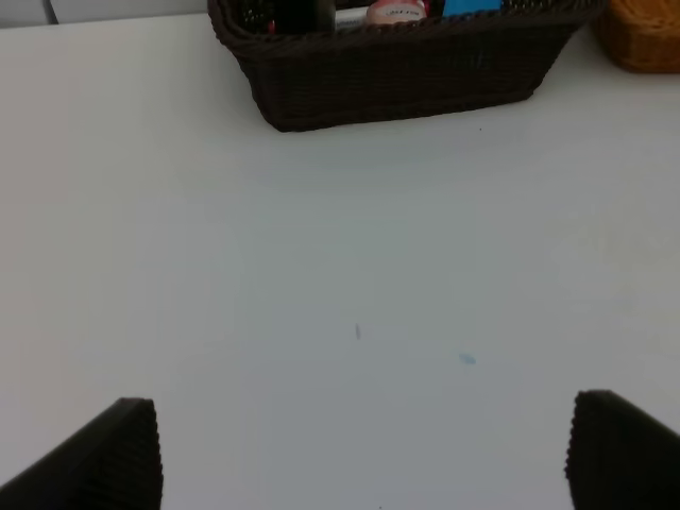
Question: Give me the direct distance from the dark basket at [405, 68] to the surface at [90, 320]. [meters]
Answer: roughly 0.28m

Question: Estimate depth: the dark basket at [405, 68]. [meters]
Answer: roughly 0.48m

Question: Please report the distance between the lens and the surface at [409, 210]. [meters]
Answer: roughly 0.47m

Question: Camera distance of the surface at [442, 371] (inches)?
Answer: roughly 15in

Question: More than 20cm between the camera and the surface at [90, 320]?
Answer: yes

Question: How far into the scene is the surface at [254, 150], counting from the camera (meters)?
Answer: roughly 0.51m

